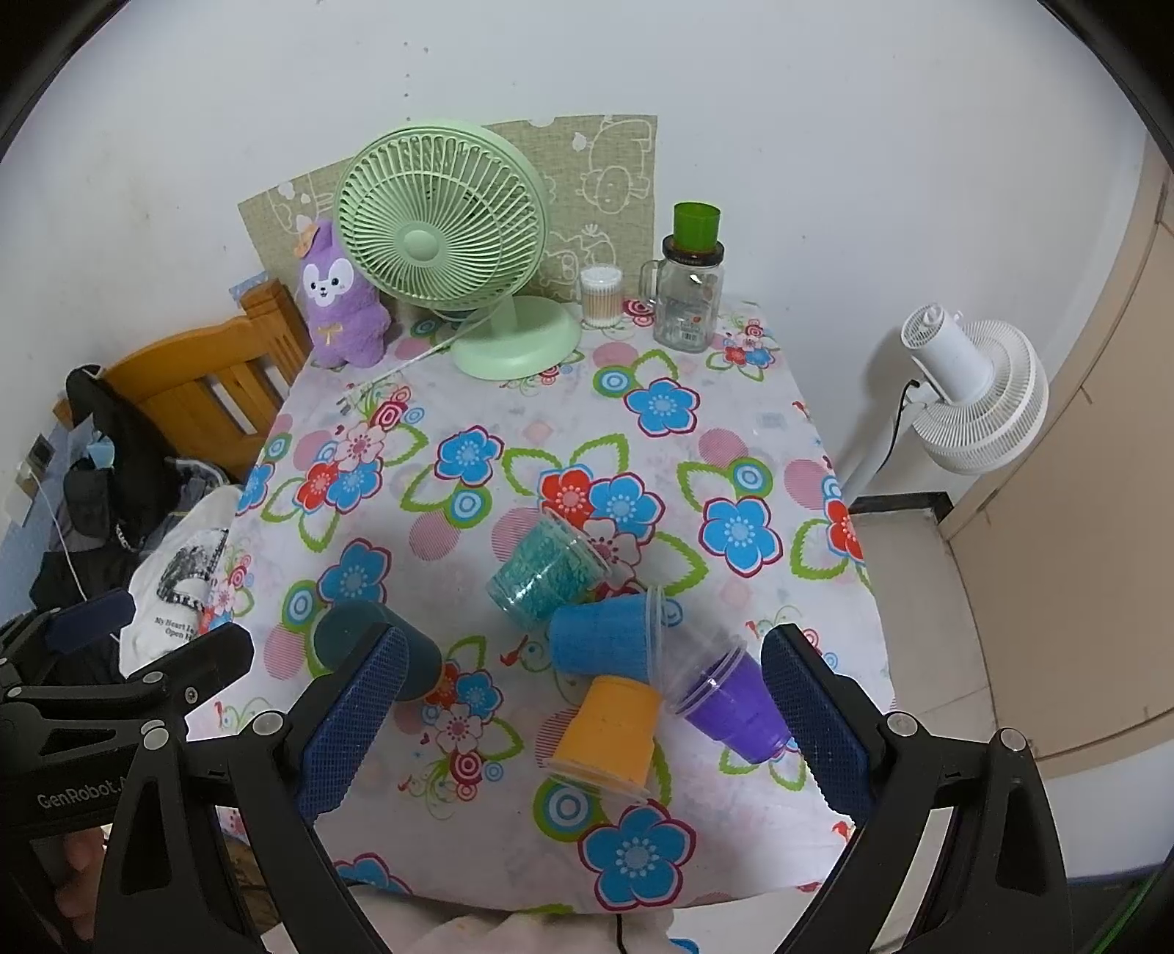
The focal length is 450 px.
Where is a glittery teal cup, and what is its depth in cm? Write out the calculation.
Location: (552, 568)
Opposite edges: (506, 613), (583, 536)
Size in pixels = √((583 - 506)² + (613 - 536)²) = 109 px
True size ≈ 8.2 cm
Depth = focal length × true size / size in pixels = 450 × 8.2 / 109 = 33.9 cm
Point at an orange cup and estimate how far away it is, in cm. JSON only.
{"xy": [605, 746], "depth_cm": 25.6}
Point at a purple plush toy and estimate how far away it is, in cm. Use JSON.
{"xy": [348, 323], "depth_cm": 52.0}
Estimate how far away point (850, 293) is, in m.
0.60
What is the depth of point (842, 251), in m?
0.54
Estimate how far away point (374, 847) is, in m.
0.26
